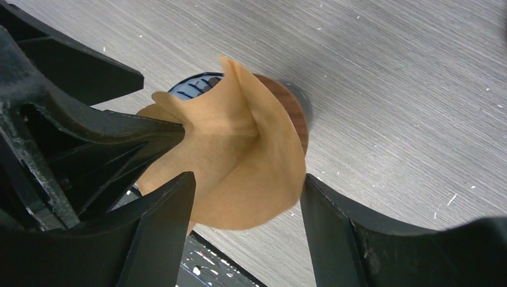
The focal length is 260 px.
Q1. What's the sideways correction so the jaws line up with the brown paper coffee filter (metres)?
A1. left: 0.003 metres

